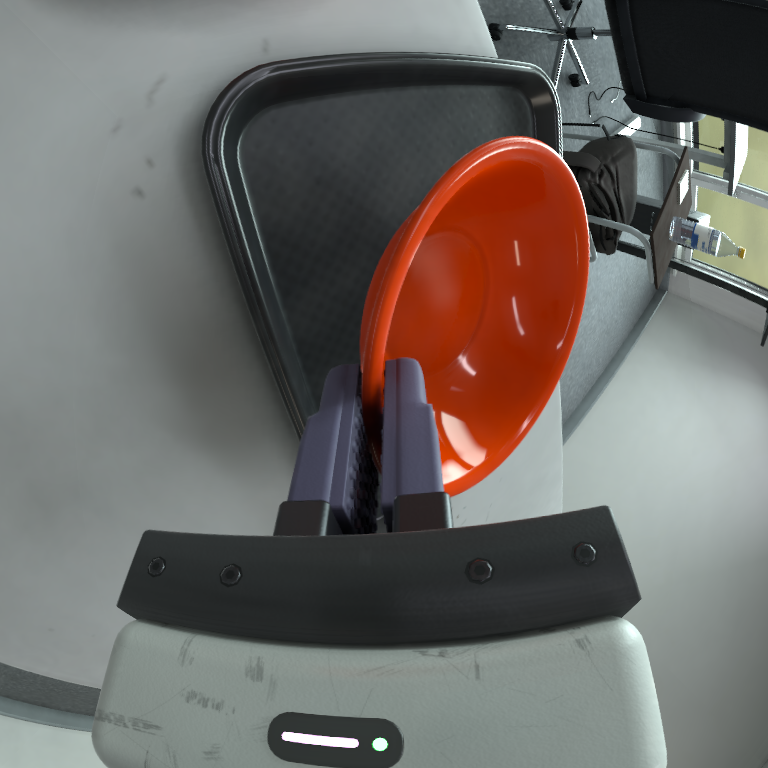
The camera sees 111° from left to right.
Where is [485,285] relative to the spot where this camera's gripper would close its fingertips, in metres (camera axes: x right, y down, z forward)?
(0.053, -0.058, 0.064)

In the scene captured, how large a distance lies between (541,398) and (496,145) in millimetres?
141

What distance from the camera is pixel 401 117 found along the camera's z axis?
187mm

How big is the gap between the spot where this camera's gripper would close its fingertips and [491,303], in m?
0.104

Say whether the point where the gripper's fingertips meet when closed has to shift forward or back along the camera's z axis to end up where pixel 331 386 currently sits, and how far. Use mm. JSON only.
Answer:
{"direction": "back", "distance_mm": 19}

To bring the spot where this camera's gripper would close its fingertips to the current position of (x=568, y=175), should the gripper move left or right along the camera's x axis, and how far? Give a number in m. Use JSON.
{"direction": "right", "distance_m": 0.077}

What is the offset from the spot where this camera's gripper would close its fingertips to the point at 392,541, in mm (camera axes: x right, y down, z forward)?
(2, 19, -67)

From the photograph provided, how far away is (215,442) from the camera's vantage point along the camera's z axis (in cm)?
21.4

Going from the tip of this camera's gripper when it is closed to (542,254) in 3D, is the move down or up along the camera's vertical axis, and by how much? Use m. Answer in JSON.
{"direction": "up", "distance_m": 0.073}

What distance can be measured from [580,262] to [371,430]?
0.143 meters

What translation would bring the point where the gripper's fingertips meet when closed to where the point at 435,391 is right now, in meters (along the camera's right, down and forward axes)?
(0.026, -0.004, 0.064)

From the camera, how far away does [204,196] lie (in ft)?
0.503

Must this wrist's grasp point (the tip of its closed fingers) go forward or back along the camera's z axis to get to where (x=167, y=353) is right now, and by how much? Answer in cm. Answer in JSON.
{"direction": "forward", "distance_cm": 4.4}

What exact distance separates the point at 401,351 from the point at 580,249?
4.11 inches

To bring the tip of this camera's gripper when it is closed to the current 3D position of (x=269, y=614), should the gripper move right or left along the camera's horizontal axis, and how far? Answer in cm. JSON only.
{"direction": "left", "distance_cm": 1.8}

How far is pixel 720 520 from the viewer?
178.0cm

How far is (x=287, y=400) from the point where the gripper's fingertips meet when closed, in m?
0.094

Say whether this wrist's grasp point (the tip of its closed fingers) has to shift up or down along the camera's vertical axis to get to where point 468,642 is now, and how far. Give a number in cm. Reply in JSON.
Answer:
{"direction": "down", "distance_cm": 3.1}

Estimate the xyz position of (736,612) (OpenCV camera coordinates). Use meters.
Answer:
(2.098, 1.360, 1.397)

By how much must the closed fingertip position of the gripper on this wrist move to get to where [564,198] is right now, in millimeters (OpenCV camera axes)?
(80, -89, 17)
